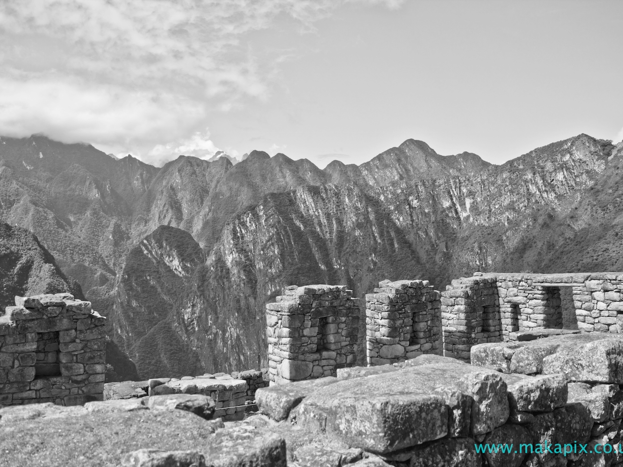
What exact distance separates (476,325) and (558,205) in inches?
2709

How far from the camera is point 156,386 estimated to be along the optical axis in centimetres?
1096

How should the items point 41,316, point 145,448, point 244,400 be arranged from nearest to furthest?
point 145,448 → point 41,316 → point 244,400

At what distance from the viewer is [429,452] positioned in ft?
14.8

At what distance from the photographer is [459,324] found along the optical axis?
15.2 metres

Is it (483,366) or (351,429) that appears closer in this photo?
(351,429)

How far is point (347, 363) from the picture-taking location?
38.6ft

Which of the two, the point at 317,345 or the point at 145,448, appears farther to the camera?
the point at 317,345

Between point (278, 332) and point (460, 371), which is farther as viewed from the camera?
point (278, 332)

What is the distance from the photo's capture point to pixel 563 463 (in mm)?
5553

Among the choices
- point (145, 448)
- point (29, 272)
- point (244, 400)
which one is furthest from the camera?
point (29, 272)

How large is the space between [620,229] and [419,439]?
5415cm

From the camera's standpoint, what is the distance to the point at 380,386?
5032mm

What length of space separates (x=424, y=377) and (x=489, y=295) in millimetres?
11571

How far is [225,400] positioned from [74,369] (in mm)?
3002

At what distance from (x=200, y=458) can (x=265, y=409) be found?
6.73 ft

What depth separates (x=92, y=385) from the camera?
9.31m

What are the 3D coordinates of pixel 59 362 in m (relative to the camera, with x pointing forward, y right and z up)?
(9.21, -4.74, -2.43)

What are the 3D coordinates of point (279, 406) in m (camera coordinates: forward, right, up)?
(5.44, -0.35, -1.90)

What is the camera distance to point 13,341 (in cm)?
874

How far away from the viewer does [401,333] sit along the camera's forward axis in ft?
42.3

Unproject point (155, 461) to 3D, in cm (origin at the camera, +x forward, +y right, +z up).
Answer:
(347, -110, -161)

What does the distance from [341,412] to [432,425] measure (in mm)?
809
